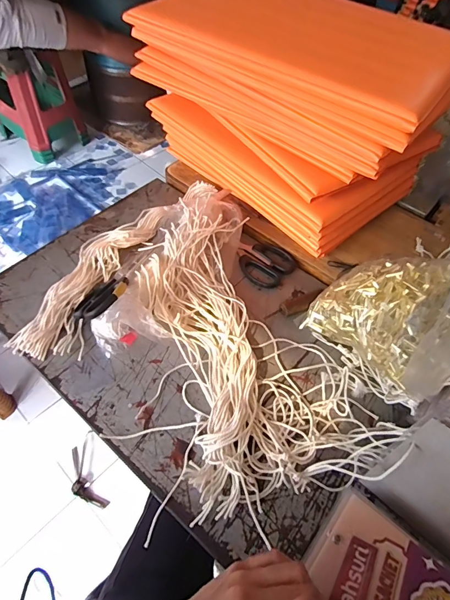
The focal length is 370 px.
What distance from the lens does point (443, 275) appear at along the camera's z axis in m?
0.394

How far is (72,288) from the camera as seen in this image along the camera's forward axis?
0.485 meters

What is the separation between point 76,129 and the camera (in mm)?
2094

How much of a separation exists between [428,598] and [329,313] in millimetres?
279

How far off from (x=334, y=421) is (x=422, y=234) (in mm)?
349

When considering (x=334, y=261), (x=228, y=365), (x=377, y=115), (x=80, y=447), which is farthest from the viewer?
(x=80, y=447)

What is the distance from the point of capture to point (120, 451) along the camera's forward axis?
0.396m

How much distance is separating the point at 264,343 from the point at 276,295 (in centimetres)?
8.5

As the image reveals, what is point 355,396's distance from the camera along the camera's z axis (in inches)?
17.53

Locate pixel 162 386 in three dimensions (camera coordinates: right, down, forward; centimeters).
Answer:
(-7.4, 10.1, 43.8)

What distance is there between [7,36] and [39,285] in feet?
5.266

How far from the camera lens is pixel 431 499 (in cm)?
33.8

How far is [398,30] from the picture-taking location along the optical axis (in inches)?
17.27

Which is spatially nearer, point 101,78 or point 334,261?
point 334,261

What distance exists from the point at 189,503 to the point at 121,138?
7.507ft

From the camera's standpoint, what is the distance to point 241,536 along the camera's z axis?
35.6 cm

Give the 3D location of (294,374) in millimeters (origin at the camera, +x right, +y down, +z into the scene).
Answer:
(85, 91, 456)

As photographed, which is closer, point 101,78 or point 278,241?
point 278,241

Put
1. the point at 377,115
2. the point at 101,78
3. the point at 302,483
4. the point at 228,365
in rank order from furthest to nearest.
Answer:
the point at 101,78, the point at 228,365, the point at 302,483, the point at 377,115

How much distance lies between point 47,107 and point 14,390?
1446 millimetres

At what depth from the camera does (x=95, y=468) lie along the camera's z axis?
1168 mm

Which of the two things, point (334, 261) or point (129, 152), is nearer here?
point (334, 261)

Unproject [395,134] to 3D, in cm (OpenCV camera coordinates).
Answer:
(15.4, -14.9, 33.5)
